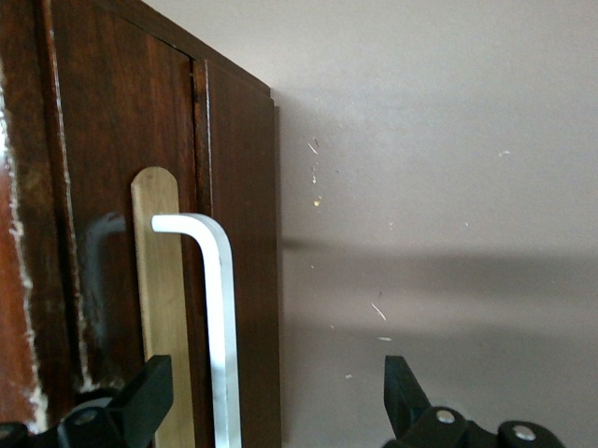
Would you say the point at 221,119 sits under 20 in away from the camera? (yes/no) yes
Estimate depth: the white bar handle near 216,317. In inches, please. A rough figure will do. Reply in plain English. Maybe 6 in.
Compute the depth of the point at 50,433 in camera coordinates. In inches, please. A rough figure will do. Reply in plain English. Close to 4 in.
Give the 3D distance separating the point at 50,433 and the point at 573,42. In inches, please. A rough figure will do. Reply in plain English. Roughly 13 in in a straight line.
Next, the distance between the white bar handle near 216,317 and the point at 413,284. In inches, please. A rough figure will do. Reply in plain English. That's roughly 7 in.
